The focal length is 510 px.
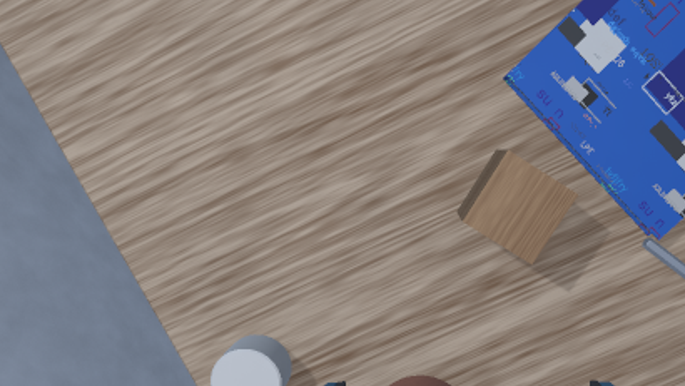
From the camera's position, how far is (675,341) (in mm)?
264

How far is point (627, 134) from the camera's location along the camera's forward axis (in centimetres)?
24.7

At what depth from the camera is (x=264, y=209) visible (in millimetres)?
294

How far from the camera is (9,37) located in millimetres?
307

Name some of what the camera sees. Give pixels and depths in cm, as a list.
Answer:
- cylinder (251, 375): 27.9 cm
- cube (515, 204): 23.3 cm

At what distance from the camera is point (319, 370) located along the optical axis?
297 millimetres

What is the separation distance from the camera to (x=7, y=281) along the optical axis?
0.626 meters

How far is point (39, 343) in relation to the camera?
0.619 meters

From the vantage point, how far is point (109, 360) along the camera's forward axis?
27.50 inches
